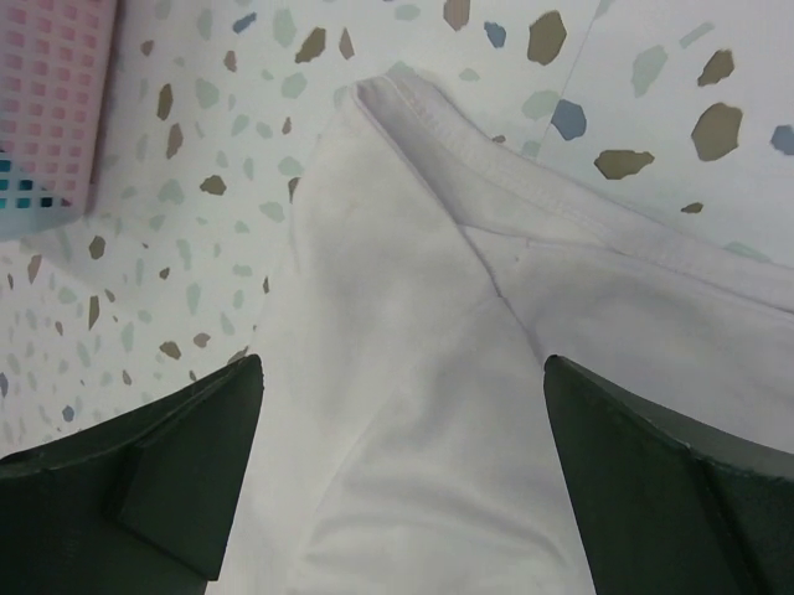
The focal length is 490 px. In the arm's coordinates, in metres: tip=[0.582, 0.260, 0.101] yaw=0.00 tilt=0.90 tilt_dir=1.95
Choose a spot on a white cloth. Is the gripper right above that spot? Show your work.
White cloth: pixel (448, 265)
Spot straight below the gripper: (470, 337)
Offset right in the image ≈ -0.010 m
Offset up in the image ≈ 0.031 m
Image right, in the arm's axes = (cos(yaw), sin(yaw)) = (cos(0.00), sin(0.00)) = (1.000, 0.000)
Image up, in the arm's axes = (-sin(yaw), cos(yaw)) = (0.000, 1.000)
Move = offset right × image right + offset up × image up = -0.010 × (1.000, 0.000) + 0.031 × (0.000, 1.000) = (-0.010, 0.031) m
Goal = tip + move = (0.582, 0.260) + (-0.010, 0.031) = (0.572, 0.291) m
Distance to move = √((-0.010)² + 0.031²) = 0.033 m
Lined up (within 0.02 m)? 0.033 ≥ 0.02, so no
